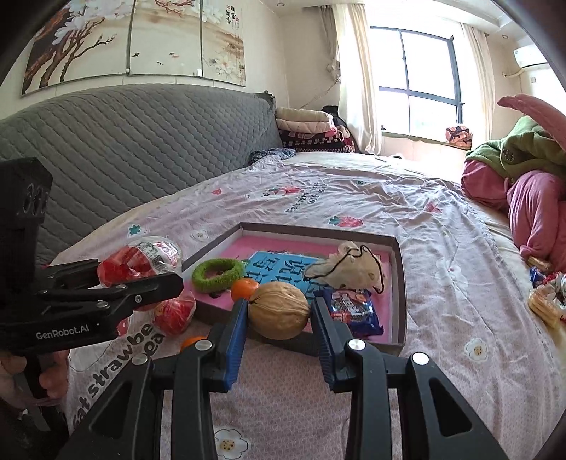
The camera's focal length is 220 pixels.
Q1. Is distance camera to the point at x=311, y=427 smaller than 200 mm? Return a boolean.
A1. True

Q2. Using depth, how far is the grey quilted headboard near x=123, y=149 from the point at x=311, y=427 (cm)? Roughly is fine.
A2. 95 cm

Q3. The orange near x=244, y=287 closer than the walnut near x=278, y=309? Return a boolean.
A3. False

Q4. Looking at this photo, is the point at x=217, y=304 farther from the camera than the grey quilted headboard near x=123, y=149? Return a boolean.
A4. False

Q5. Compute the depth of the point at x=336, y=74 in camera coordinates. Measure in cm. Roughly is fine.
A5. 196 cm

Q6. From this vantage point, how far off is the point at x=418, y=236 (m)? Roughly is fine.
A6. 0.38 m

